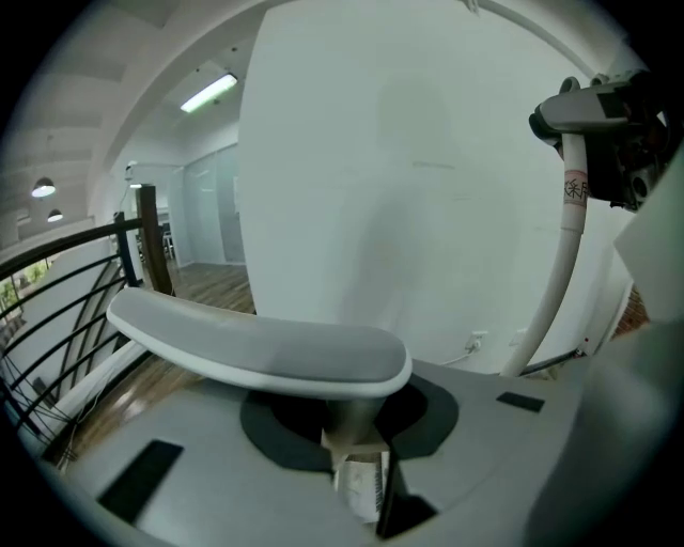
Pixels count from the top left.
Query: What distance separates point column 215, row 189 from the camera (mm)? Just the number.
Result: 2511
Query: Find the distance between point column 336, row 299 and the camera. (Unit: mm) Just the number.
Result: 612
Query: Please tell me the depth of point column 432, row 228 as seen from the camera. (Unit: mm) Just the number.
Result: 470
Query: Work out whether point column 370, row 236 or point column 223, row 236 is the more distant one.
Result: point column 223, row 236
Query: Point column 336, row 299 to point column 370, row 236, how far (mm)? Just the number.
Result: 269
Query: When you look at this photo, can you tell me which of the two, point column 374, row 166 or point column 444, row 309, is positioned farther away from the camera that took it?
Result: point column 444, row 309
